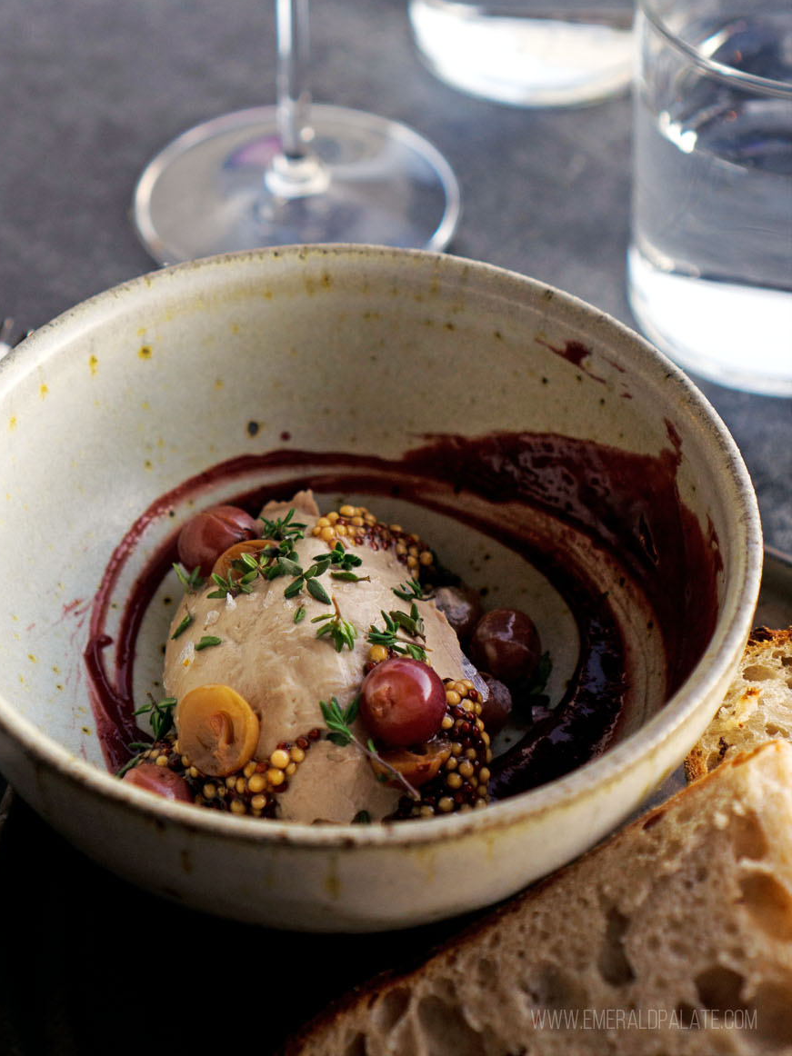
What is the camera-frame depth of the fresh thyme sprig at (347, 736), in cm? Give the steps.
Edges: (320, 701), (419, 797)
Physical size parallel to the image plane ≈ 2.6 cm
Size in the image = √((419 - 320)² + (797 - 701)²) = 138 px
Focal length ≈ 2550 px
Distance = focal length · physical size / size in the image = 2550 · 2.6 / 138 = 48.0 cm
